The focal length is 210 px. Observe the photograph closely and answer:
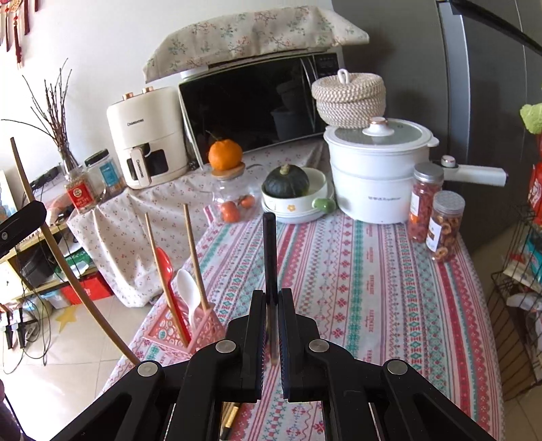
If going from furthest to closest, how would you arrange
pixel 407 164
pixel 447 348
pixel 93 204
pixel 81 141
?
1. pixel 81 141
2. pixel 93 204
3. pixel 407 164
4. pixel 447 348

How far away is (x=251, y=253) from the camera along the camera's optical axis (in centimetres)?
52.5

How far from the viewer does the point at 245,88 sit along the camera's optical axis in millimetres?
597

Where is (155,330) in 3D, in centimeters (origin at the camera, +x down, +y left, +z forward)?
(13.5, 15.4, 28.8)

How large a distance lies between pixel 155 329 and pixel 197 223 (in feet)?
1.82

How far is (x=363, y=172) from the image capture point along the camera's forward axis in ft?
1.45

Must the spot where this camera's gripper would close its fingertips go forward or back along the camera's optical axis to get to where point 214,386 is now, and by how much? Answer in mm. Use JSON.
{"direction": "back", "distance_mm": 66}

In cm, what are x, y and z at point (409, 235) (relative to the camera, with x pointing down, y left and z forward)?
(1.4, -28.0, 46.1)

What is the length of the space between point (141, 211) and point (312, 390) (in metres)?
0.81

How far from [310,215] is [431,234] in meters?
0.26

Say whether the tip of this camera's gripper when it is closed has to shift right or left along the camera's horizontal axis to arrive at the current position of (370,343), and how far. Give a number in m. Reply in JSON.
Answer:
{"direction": "right", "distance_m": 0.138}

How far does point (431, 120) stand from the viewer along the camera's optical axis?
0.56 m

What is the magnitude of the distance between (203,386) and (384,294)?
379 millimetres

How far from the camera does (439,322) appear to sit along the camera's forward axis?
0.980 feet

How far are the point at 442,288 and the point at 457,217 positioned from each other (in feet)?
0.40

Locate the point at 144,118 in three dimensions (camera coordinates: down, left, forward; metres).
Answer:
(-0.319, 0.373, 0.614)

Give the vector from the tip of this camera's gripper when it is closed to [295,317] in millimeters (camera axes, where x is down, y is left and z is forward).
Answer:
(0, -8, -30)

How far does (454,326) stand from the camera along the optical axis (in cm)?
28.2

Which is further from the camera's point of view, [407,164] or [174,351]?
[407,164]

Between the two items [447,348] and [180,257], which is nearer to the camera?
[447,348]

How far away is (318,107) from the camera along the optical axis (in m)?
0.53

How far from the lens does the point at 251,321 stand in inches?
3.85

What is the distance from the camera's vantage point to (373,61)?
0.67m

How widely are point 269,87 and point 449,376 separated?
2.418 ft

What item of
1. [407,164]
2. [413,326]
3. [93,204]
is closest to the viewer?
[413,326]

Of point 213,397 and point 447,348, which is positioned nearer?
point 213,397

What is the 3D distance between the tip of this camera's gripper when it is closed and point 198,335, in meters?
0.19
